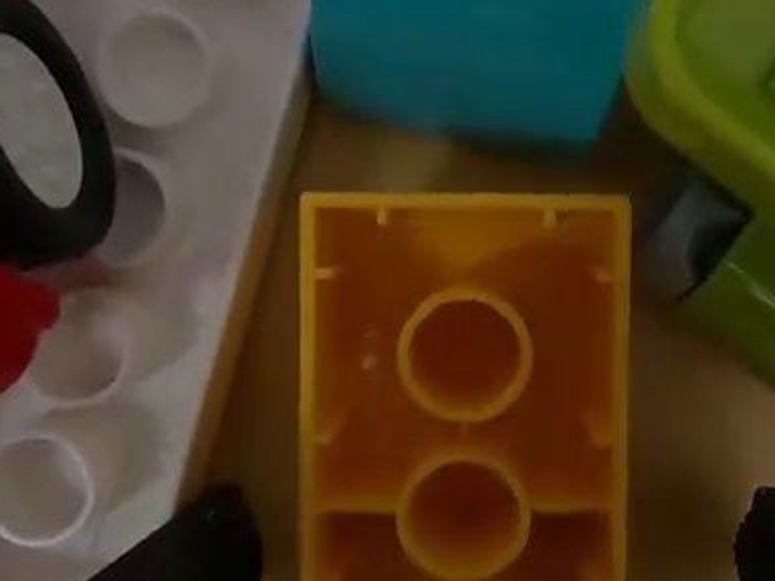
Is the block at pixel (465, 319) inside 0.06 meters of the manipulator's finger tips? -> Yes
